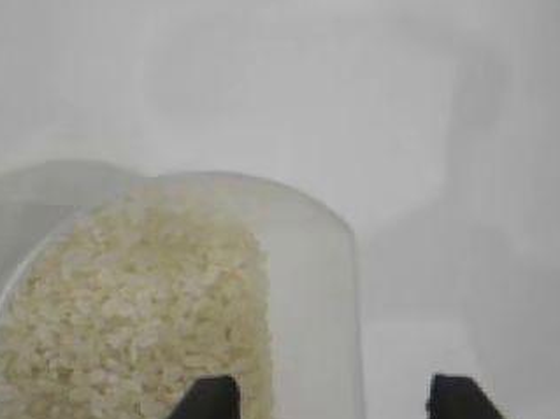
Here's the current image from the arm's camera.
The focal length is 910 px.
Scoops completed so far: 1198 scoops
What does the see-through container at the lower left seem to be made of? It seems to be made of clear plastic.
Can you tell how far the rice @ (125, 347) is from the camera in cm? ~17.2 centimetres.
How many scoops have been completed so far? 1198 scoops
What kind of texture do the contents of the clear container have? Grainy, with many small grains
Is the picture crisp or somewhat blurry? Somewhat blurry
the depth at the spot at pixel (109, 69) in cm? ~22.6 centimetres.
